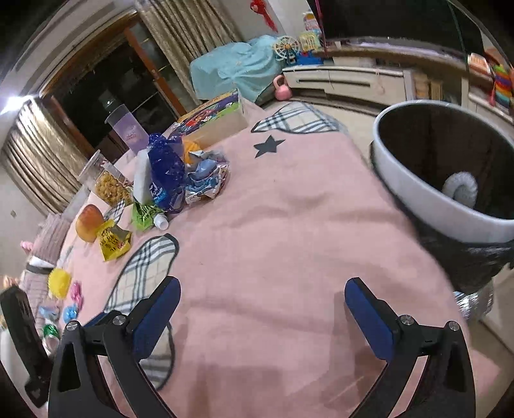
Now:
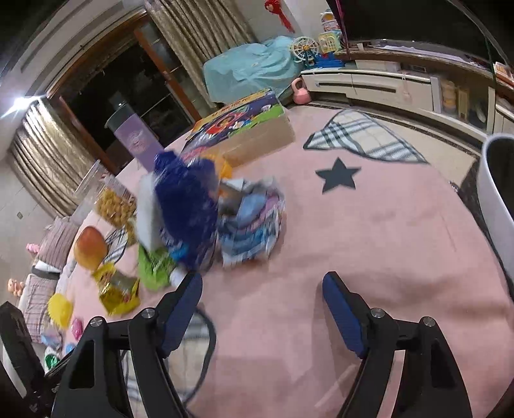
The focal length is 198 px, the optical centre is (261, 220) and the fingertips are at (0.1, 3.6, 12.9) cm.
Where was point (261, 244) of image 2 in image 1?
[209, 186]
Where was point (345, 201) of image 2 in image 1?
[267, 160]
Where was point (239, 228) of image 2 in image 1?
[197, 179]
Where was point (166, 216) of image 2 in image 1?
[153, 173]
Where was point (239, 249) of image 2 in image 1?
[196, 191]
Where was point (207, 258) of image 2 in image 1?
[178, 201]
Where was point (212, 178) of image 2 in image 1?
[180, 148]
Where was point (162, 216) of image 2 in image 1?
[151, 173]
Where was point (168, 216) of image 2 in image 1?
[155, 170]
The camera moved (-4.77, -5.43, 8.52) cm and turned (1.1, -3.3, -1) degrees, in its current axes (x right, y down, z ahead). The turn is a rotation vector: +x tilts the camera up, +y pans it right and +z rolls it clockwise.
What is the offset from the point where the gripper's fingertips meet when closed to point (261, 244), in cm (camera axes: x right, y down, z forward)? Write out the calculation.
In image 1: (209, 186)
Lens distortion: small
Corrected for the turn = (209, 186) rotated by (-1.1, 3.3, 1) degrees = (222, 190)
Parallax in y = 190 - 244 = -54 px
Pixels from centre = 190 - 220 = -30 px
Depth = (focal length · move down - pixels from centre · move ahead) / parallax = (198 · (-5.43) - (-30) · 8.52) / (-54) = (-1075.14 - (-255.6)) / (-54) = -819.54 / (-54) = 15.2 cm
Right of the camera = (x - centre x) · depth / focal length = (261 - 261) · 15.2 / 198 = 0.0 cm
Down from the camera = (y - centre y) · depth / focal length = (244 - 220) · 15.2 / 198 = 1.8 cm
From the fingertips = (right, down, depth) - fingertips = (0.0, 1.8, 15.2) - (0.1, 3.6, 12.9) = (-0.1, -1.8, 2.3) cm
Between the fingers? no
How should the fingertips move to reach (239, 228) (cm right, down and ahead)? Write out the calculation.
In image 1: (197, 179)
Lens distortion: too large to triangulate
Depth ≈ 15.4 cm
Right of the camera = (x - centre x) · depth / focal length = (239 - 261) · 15.4 / 198 = -1.7 cm
Down from the camera = (y - centre y) · depth / focal length = (228 - 220) · 15.4 / 198 = 0.6 cm
From the fingertips = (right, down, depth) - fingertips = (-1.7, 0.6, 15.4) - (0.1, 3.6, 12.9) = (-1.8, -3.0, 2.5) cm
Between the fingers? no
